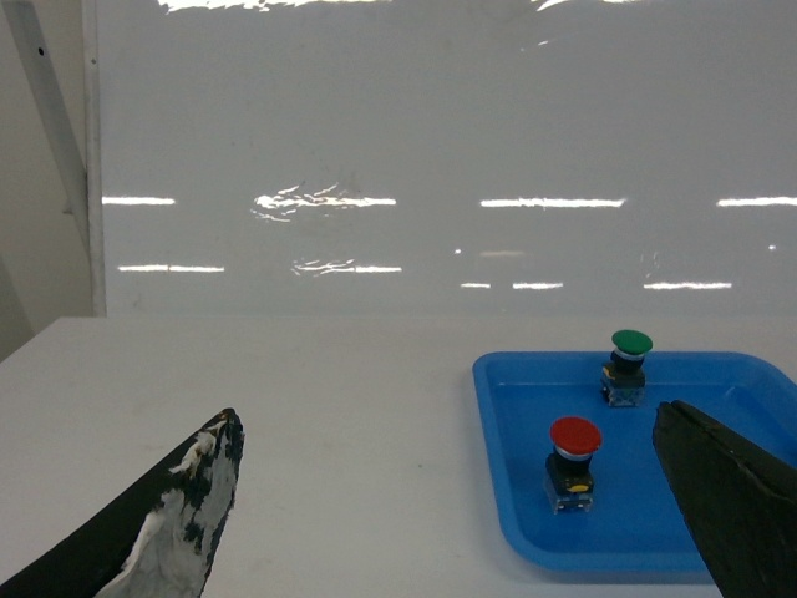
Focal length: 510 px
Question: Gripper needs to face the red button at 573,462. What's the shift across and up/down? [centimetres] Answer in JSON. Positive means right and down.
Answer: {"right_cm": 11.6, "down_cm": 21.7}

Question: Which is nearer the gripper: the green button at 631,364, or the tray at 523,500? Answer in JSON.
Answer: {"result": "tray"}

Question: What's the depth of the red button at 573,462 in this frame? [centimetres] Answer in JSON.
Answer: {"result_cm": 37.1}

